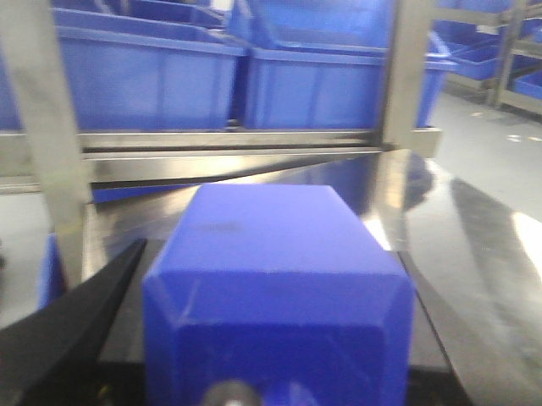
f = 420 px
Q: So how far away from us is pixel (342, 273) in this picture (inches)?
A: 2.9 inches
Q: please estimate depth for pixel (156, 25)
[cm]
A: 93.8 centimeters
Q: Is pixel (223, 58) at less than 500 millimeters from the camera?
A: No
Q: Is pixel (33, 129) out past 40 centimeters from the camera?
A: Yes
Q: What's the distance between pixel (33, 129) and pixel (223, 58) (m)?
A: 0.324 meters
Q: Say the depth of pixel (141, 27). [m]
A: 0.934 meters
